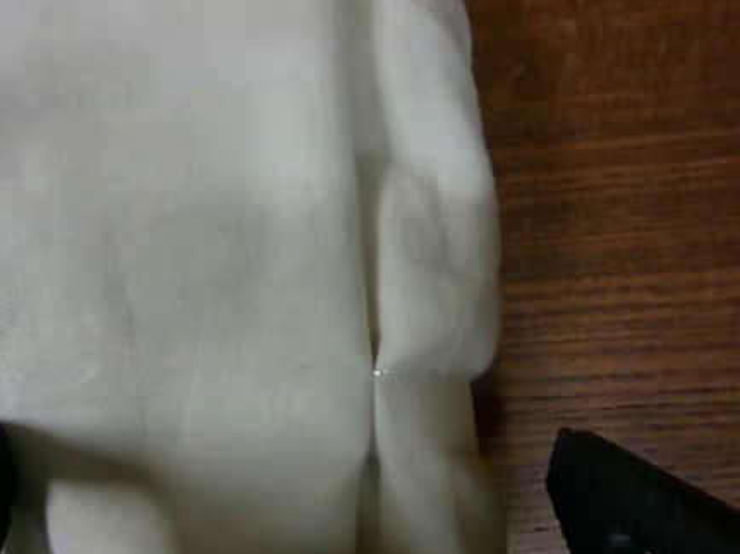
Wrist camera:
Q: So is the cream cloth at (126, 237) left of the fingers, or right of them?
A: The cream cloth? left.
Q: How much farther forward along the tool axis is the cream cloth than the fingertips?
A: About 22 millimetres, forward only.
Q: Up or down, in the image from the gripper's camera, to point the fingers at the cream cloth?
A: Up, in the camera frame.
